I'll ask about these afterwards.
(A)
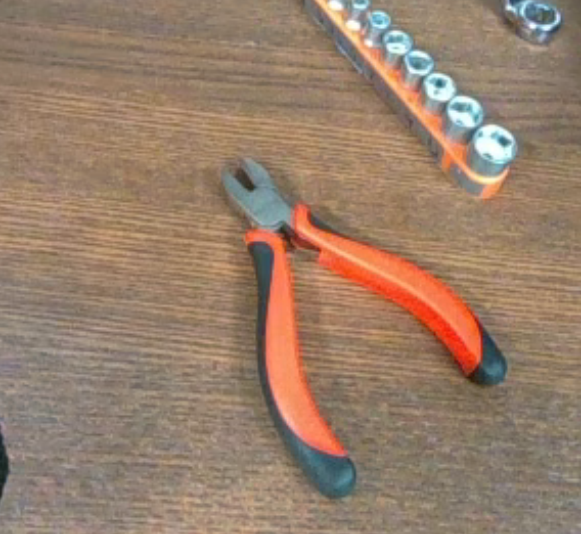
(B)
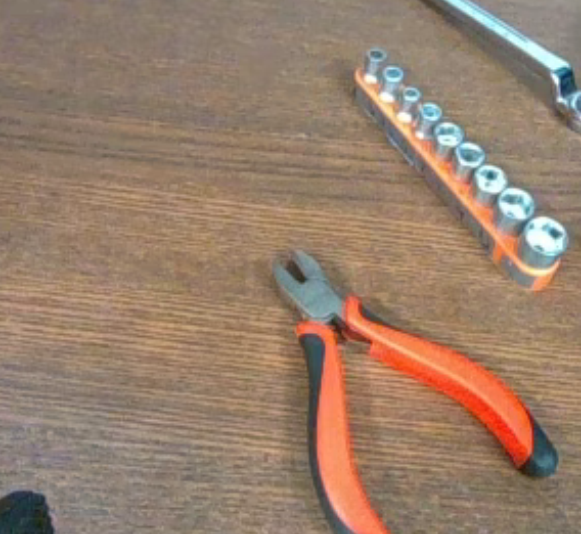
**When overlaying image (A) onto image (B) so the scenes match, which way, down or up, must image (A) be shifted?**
down

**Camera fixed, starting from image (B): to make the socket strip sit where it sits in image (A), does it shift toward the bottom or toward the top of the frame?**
toward the top

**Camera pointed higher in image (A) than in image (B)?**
no

